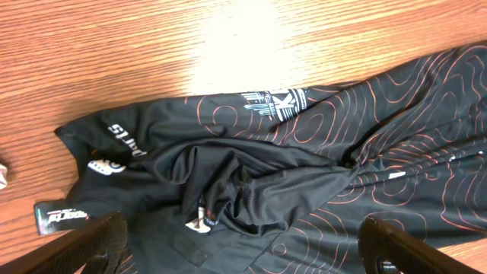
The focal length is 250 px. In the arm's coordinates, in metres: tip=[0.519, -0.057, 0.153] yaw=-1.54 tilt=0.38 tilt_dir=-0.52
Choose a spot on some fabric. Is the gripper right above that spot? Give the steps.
Fabric: at (297, 160)
Where the gripper would land: (212, 155)
Error right in the picture ≈ 0.088 m
Error up in the picture ≈ -0.010 m
Picture right, in the arm's axes = (cos(yaw), sin(yaw)) = (cos(-1.54), sin(-1.54)) = (0.031, -1.000)
Picture up, in the arm's axes = (-sin(yaw), cos(yaw)) = (1.000, 0.031)
Move = error right · picture right + error up · picture up = 0.088 · (0.031, -1.000) + (-0.010) · (1.000, 0.031) = (-0.007, -0.088) m
New position = tip + move = (0.519, -0.057) + (-0.007, -0.088) = (0.512, -0.145) m
Distance to move = √((-0.007)² + (-0.088)²) = 0.088 m
Lined up (within 0.02 m)? 0.088 ≥ 0.02, so no
